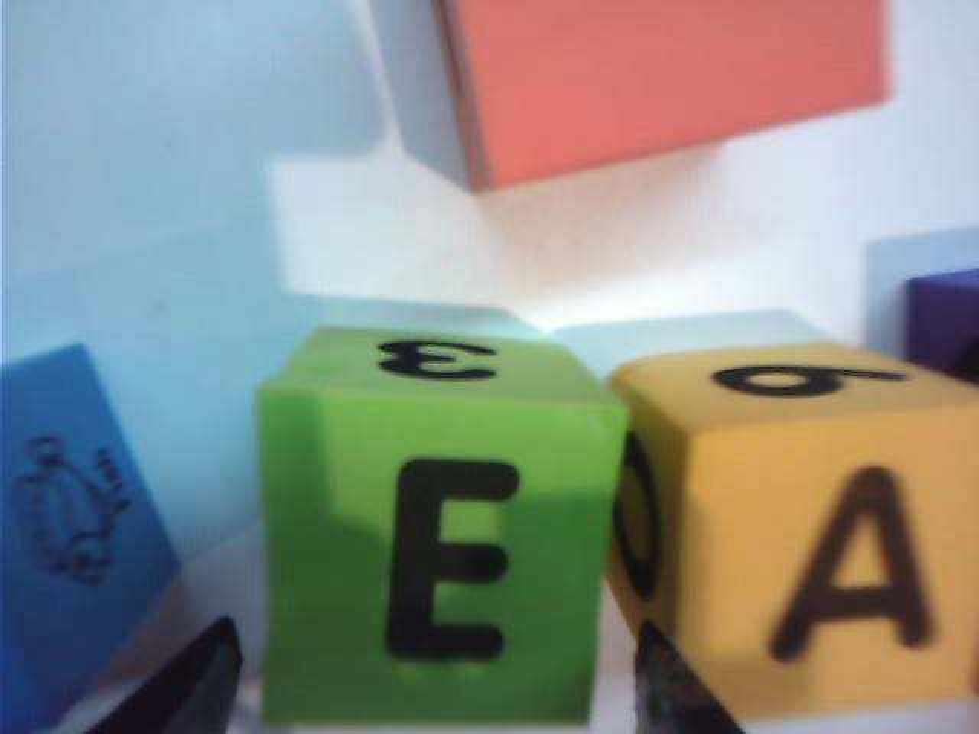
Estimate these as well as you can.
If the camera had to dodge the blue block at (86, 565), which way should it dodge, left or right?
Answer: Right.
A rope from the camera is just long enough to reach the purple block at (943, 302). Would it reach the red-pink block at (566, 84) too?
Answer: Yes.
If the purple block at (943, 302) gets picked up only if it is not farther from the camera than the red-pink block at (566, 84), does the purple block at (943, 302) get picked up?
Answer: No.
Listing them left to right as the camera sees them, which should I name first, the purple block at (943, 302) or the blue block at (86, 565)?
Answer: The blue block.
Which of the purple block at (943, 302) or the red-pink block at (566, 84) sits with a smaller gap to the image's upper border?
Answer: The red-pink block.
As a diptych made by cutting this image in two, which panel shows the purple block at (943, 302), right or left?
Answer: Right.
